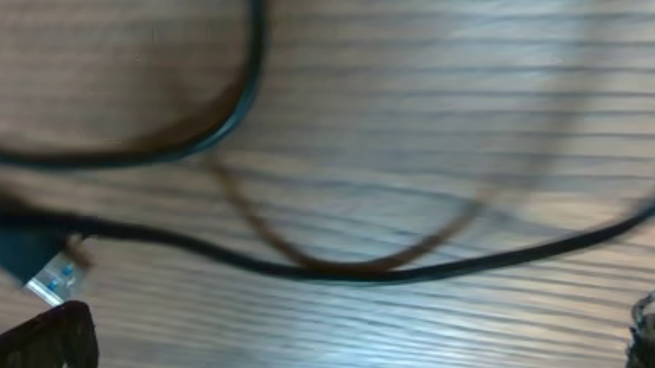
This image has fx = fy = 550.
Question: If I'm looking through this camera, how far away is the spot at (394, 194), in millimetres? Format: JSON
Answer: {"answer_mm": 171}

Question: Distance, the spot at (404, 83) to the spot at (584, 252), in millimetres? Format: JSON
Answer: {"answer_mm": 82}

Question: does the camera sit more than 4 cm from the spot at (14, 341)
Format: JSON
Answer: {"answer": true}

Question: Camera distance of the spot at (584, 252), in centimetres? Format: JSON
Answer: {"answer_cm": 17.4}

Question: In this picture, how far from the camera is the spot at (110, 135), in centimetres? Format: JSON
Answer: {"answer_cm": 17.0}

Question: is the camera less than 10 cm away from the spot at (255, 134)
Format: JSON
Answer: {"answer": false}

